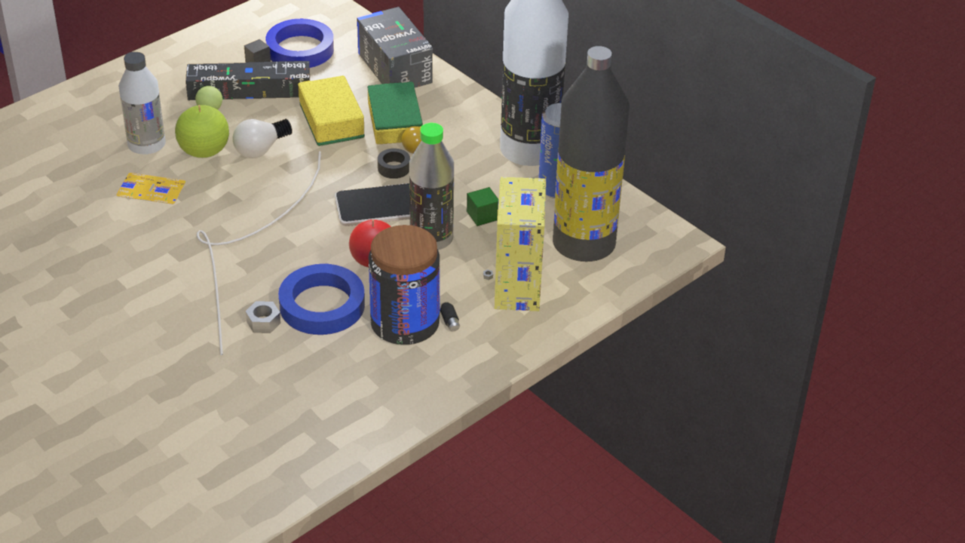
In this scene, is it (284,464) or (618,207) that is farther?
(618,207)

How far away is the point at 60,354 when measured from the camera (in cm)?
210.2

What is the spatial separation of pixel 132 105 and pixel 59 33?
206.0 cm

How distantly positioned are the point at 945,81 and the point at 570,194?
231.6 cm

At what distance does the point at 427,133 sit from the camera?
2159 millimetres

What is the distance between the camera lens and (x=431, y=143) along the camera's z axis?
2163 mm

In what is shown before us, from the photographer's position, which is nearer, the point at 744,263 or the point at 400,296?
the point at 400,296

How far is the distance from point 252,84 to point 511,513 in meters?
1.048

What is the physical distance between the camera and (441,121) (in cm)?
248.6

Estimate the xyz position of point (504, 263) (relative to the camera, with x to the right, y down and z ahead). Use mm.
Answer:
(29, -10, 2127)

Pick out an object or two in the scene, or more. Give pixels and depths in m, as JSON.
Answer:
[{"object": "sponge", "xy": [331, 110], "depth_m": 2.434}]

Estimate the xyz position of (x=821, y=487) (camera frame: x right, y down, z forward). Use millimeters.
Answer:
(652, 416, 3192)

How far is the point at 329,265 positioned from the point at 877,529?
1.403m

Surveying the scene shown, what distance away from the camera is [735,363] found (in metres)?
2.815

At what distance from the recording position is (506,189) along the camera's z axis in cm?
213.4

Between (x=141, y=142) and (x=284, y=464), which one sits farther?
(x=141, y=142)

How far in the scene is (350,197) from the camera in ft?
7.664

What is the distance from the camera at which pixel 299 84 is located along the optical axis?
2.482m
